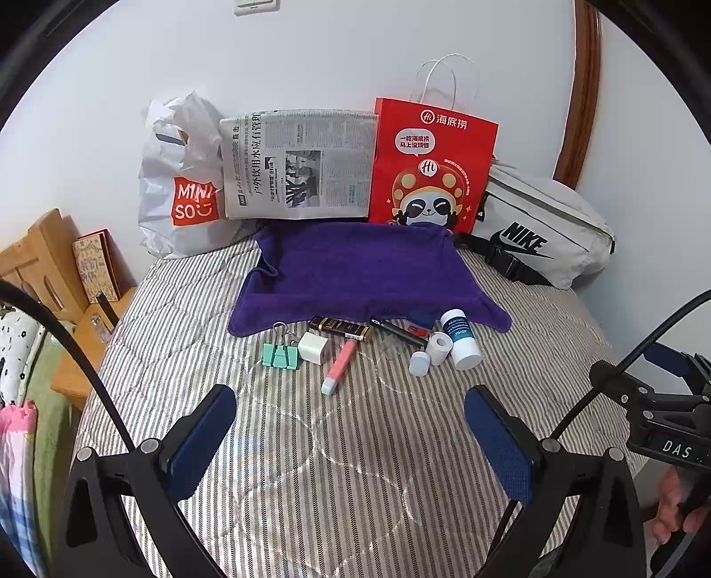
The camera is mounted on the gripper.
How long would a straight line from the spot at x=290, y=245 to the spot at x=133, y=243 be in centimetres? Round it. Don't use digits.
fifty centimetres
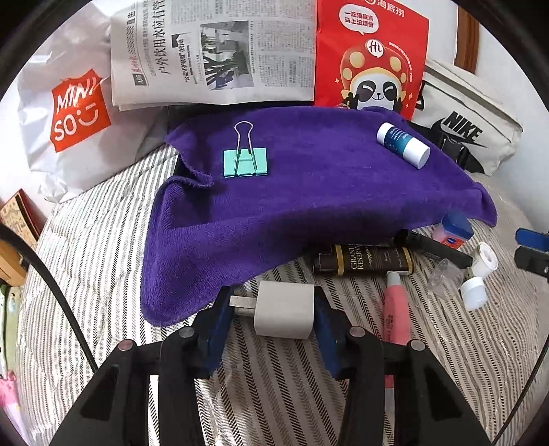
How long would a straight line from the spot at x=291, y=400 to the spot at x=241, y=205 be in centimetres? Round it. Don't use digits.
fourteen centimetres
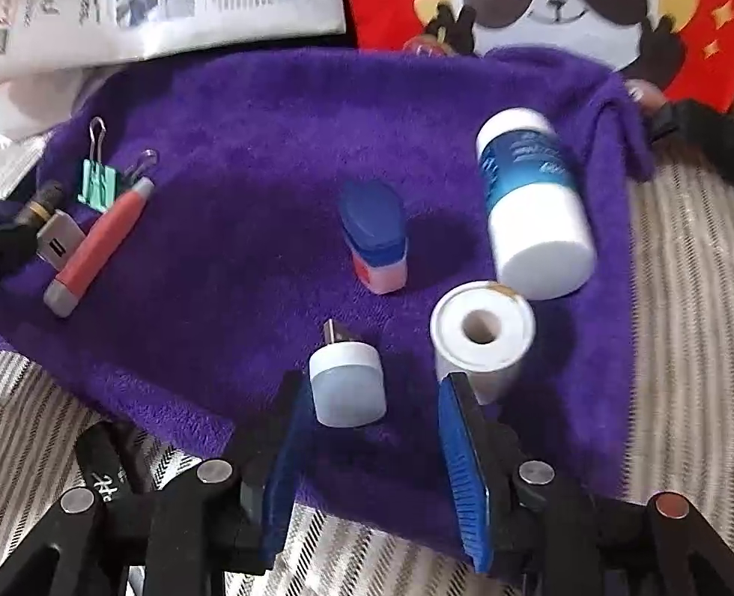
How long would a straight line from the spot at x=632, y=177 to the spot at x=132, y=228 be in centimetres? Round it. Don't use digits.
twenty-six centimetres
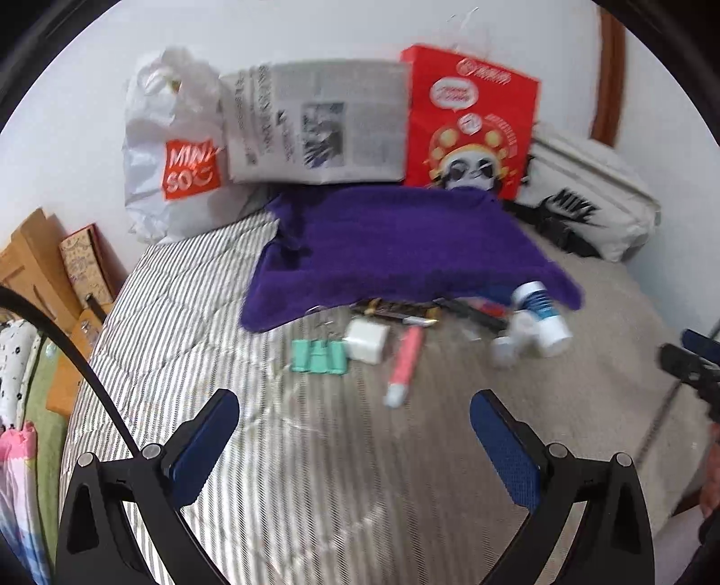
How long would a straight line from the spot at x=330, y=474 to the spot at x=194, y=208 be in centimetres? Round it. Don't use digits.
thirty-six centimetres
